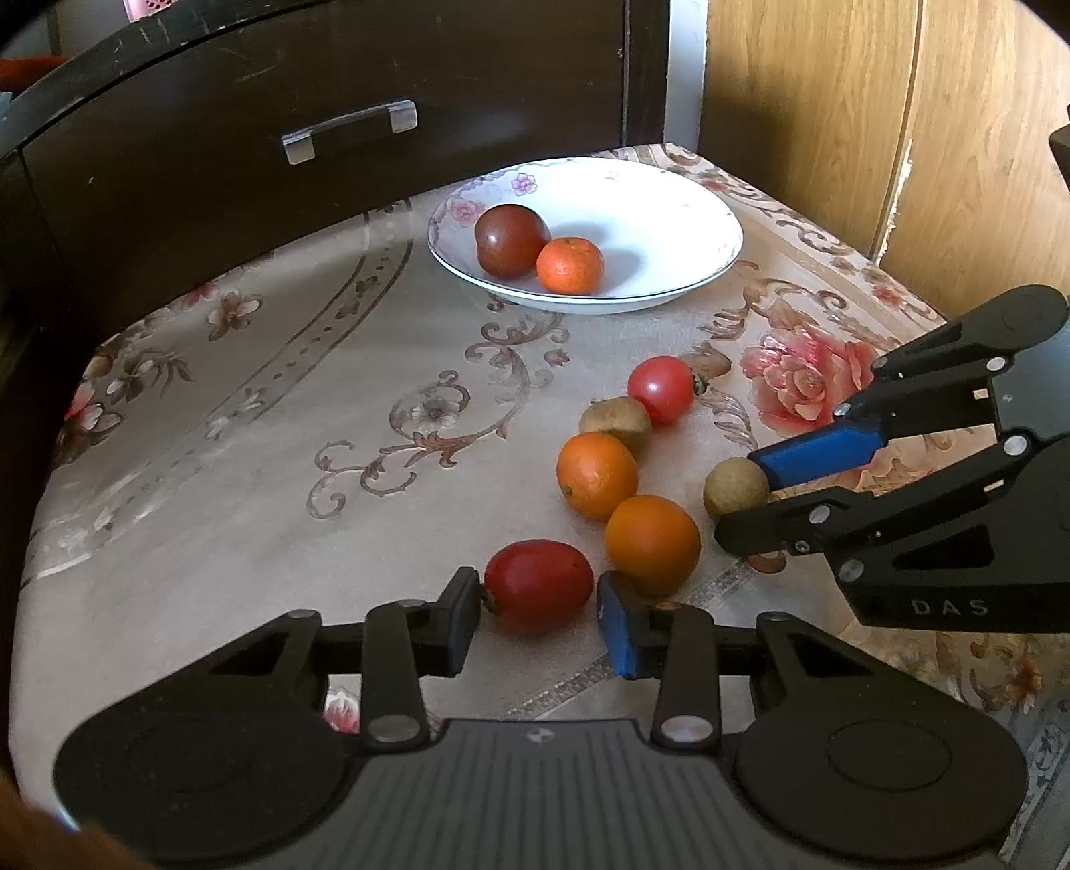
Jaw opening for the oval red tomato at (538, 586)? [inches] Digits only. 1.3
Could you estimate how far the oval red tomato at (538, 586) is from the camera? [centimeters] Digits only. 14.3
